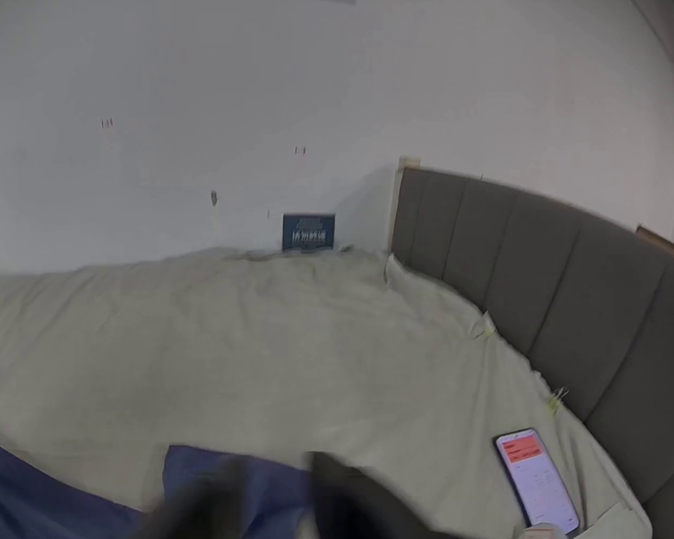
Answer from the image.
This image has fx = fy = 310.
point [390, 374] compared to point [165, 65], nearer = point [390, 374]
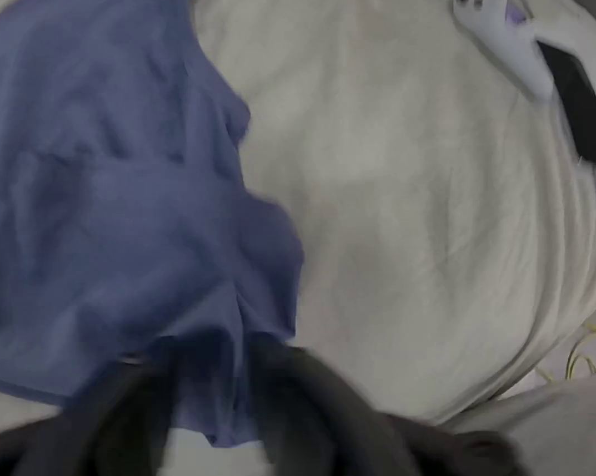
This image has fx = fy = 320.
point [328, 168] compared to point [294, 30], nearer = point [328, 168]
